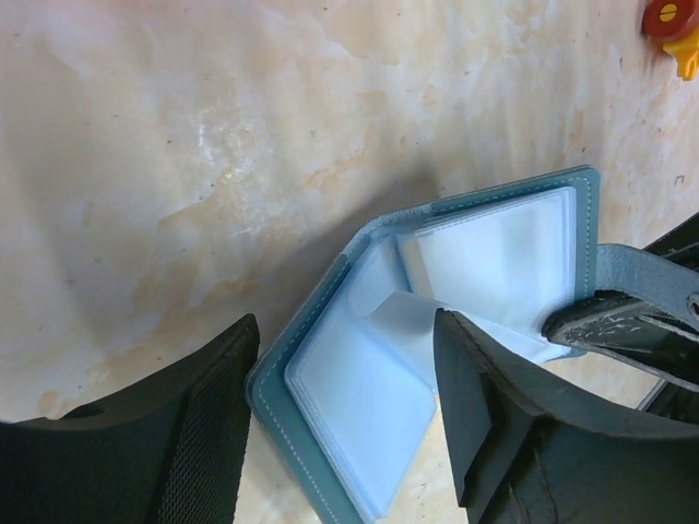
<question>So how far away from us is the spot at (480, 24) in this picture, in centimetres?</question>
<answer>~19.8 cm.</answer>
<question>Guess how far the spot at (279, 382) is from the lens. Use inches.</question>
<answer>~5.3 in.</answer>
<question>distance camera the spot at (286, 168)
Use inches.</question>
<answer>~6.2 in.</answer>
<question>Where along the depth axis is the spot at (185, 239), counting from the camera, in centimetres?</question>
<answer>~14.1 cm.</answer>
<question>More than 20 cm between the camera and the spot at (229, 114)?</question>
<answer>Nope.</answer>
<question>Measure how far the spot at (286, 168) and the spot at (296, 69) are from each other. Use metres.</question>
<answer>~0.032 m.</answer>
